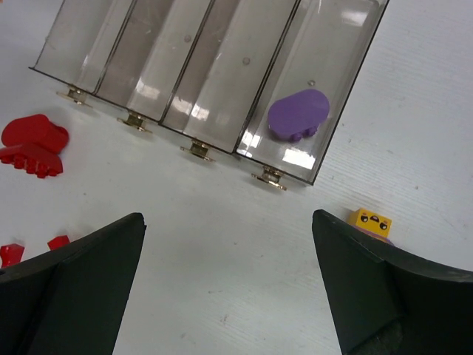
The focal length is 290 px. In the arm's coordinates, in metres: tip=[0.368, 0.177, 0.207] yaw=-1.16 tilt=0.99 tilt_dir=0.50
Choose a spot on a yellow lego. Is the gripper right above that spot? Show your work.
Yellow lego: at (370, 222)
Spot straight below the gripper: (256, 214)
Gap right in the picture: about 0.113 m
Gap up in the picture: about -0.009 m
Picture right, in the arm's axes = (cos(yaw), sin(yaw)) = (cos(-1.16), sin(-1.16)) = (0.399, -0.917)
Picture up, in the arm's axes = (-sin(yaw), cos(yaw)) = (0.917, 0.399)
Move = gap right * picture right + gap up * picture up = 0.113 * (0.399, -0.917) + (-0.009) * (0.917, 0.399) = (0.037, -0.107) m
New position = tip + move = (0.368, 0.177) + (0.037, -0.107) = (0.405, 0.070) m
Length of the move = sqrt(0.037^2 + (-0.107)^2) = 0.113 m
Lined up (within 0.02 m)? 0.113 >= 0.02, so no
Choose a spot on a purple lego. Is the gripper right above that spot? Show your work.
Purple lego: at (296, 116)
Spot straight below the gripper: (256, 214)
Gap right in the picture: about 0.045 m
Gap up in the picture: about 0.097 m
Picture right, in the arm's axes = (cos(yaw), sin(yaw)) = (cos(-1.16), sin(-1.16)) = (0.399, -0.917)
Picture up, in the arm's axes = (-sin(yaw), cos(yaw)) = (0.917, 0.399)
Move = gap right * picture right + gap up * picture up = 0.045 * (0.399, -0.917) + 0.097 * (0.917, 0.399) = (0.107, -0.003) m
New position = tip + move = (0.368, 0.177) + (0.107, -0.003) = (0.475, 0.174) m
Length of the move = sqrt(0.107^2 + (-0.003)^2) = 0.107 m
Lined up (within 0.02 m)? 0.107 >= 0.02, so no
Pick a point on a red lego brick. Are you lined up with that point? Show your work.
Red lego brick: at (12, 251)
Spot straight below the gripper: (256, 214)
Gap right in the picture: about -0.303 m
Gap up in the picture: about -0.045 m
Picture right, in the arm's axes = (cos(yaw), sin(yaw)) = (cos(-1.16), sin(-1.16)) = (0.399, -0.917)
Picture up, in the arm's axes = (-sin(yaw), cos(yaw)) = (0.917, 0.399)
Move = gap right * picture right + gap up * picture up = -0.303 * (0.399, -0.917) + (-0.045) * (0.917, 0.399) = (-0.162, 0.260) m
New position = tip + move = (0.368, 0.177) + (-0.162, 0.260) = (0.206, 0.437) m
Length of the move = sqrt((-0.162)^2 + 0.260^2) = 0.306 m
Lined up (within 0.02 m)? 0.306 >= 0.02, so no
